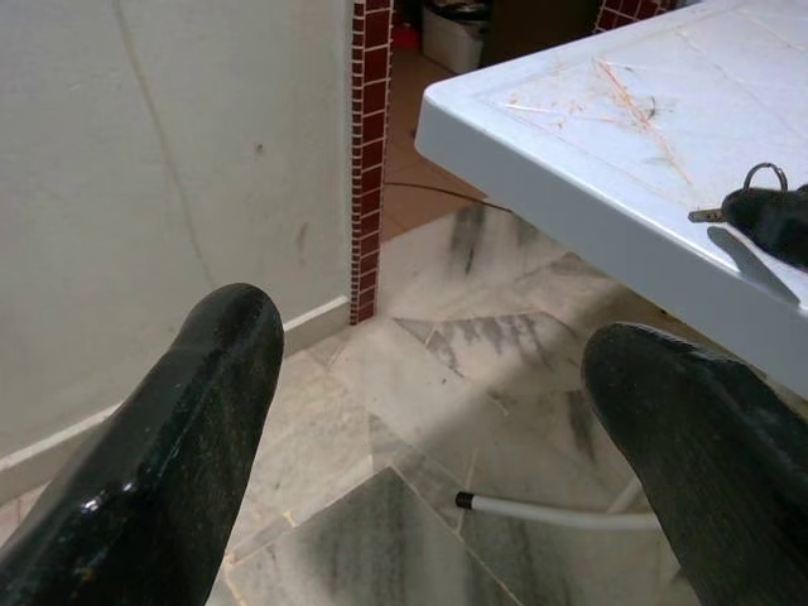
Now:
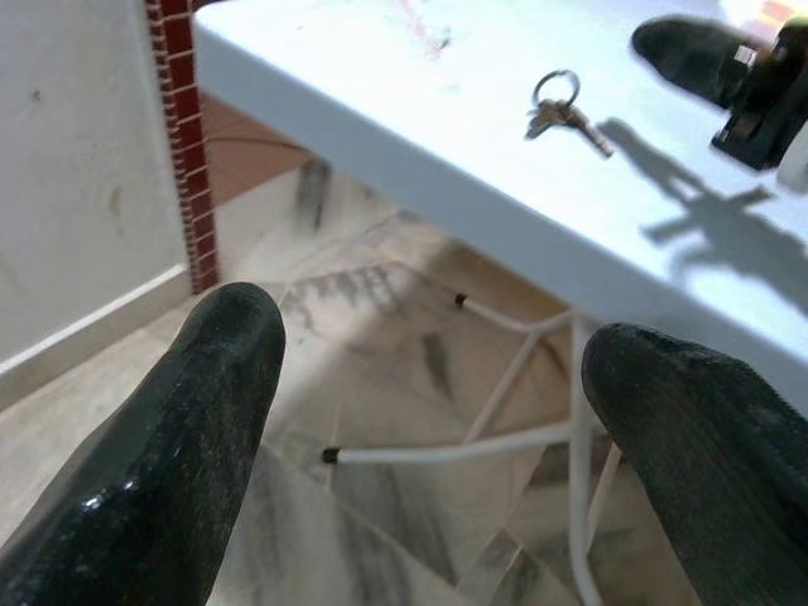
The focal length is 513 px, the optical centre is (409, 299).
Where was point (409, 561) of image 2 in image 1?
out of view
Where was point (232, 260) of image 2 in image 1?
[387, 296]
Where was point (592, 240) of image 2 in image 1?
out of view
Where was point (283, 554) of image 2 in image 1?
[409, 591]
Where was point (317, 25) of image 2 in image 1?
[528, 98]
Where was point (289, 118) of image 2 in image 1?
[500, 182]
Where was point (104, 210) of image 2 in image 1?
[291, 244]
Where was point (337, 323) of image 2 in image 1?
[481, 368]
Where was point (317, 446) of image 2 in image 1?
[452, 488]
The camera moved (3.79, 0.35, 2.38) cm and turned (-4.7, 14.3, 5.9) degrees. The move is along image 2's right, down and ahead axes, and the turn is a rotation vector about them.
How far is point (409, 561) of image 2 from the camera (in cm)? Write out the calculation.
Match in image 1: out of view, so can't triangulate
Estimated depth ≈ 81.6 cm
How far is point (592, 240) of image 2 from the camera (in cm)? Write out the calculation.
Match in image 1: out of view, so can't triangulate
Estimated depth ≈ 24.2 cm
